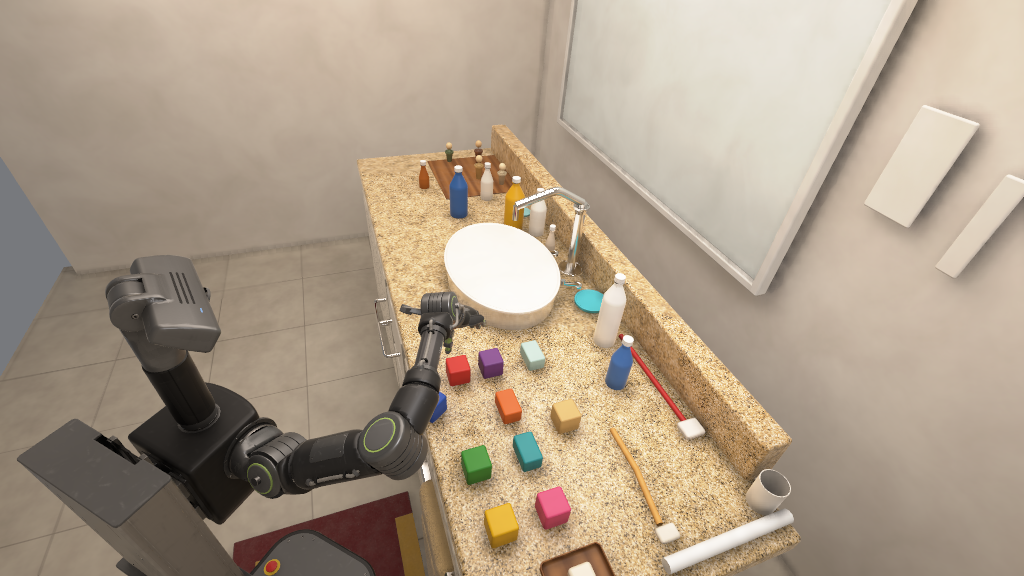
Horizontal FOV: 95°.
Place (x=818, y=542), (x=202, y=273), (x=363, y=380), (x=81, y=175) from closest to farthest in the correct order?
(x=818, y=542) → (x=363, y=380) → (x=81, y=175) → (x=202, y=273)

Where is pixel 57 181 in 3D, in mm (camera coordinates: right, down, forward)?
(-2465, -578, 2567)

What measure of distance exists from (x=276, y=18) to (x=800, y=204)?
2.601 metres

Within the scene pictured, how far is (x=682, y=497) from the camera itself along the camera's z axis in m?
1.112

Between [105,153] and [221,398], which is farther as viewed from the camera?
[105,153]

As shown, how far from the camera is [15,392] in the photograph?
222.9 centimetres

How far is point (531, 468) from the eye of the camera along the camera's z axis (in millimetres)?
1131

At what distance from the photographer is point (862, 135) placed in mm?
1309

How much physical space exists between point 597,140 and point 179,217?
2542mm

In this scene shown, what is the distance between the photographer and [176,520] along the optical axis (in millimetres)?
750

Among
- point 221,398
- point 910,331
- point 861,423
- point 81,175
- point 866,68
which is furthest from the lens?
point 81,175

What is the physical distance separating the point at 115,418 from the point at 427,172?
5.938 feet

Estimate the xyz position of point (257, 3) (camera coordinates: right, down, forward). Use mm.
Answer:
(-1287, -1439, 2395)

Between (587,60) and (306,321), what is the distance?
2.100 metres

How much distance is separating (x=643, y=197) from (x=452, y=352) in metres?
1.241

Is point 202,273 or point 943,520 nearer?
point 943,520

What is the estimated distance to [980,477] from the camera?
3.886 ft

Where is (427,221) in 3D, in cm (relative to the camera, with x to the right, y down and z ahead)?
(-35.4, -27.9, 198.3)

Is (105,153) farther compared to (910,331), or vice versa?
(105,153)

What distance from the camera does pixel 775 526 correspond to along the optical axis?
3.434 ft

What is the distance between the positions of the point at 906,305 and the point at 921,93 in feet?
1.773

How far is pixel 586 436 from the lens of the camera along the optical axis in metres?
1.224

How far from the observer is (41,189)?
8.414 ft
